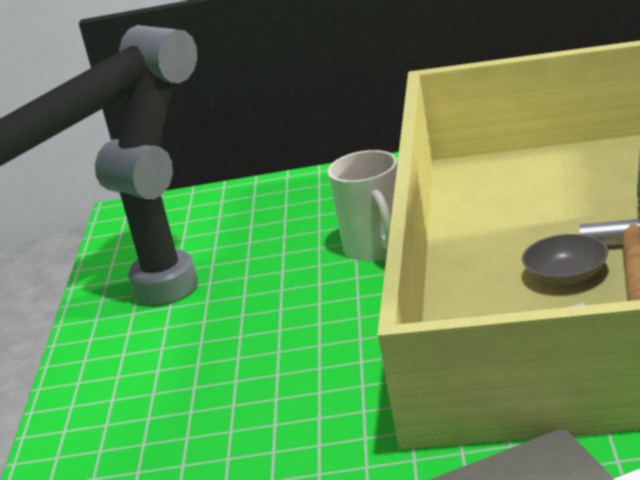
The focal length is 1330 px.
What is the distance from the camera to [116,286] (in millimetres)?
1546

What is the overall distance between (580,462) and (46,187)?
2.82 meters

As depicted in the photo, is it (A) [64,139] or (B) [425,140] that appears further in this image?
(A) [64,139]

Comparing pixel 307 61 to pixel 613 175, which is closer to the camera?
pixel 613 175

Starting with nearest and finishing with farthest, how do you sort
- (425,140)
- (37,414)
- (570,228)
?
1. (37,414)
2. (570,228)
3. (425,140)

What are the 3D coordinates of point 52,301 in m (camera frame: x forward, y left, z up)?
(3.428, 0.688, -0.158)

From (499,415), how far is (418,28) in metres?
0.87

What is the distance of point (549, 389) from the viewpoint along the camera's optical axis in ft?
3.71

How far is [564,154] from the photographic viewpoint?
1.63m

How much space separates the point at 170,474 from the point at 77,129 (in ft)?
8.50

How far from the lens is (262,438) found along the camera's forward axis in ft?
4.03

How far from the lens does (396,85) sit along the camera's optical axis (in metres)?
1.93

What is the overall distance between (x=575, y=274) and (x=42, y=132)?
22.39 inches

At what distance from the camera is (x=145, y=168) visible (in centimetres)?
141.7

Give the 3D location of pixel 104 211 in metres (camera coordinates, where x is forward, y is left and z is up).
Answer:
(1.737, 0.281, 0.037)

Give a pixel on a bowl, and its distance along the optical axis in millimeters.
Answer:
[565, 258], 1400 millimeters

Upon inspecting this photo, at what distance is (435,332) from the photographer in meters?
1.11

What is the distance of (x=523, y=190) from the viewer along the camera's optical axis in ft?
5.14
